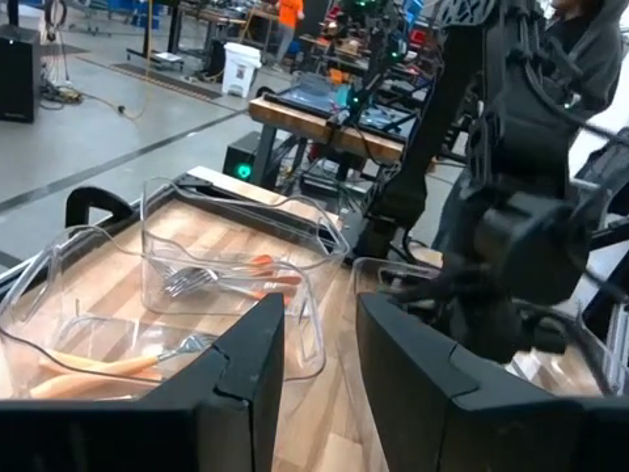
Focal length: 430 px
<question>For this image, determine the depth of pixel (x=488, y=106). Measure in metres. Digits only.</question>
<answer>0.39</answer>
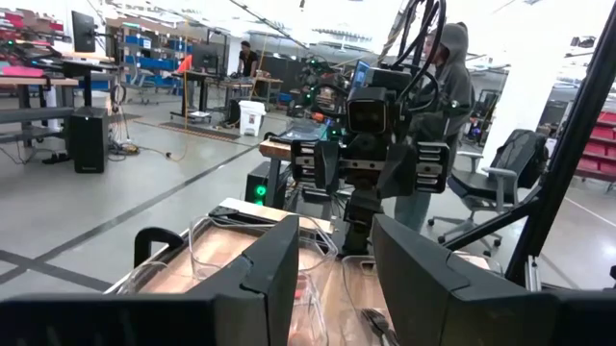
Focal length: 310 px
<question>For this image, determine the depth of pixel (x=281, y=268). Measure in metres. Digits only.</question>
<answer>0.07</answer>
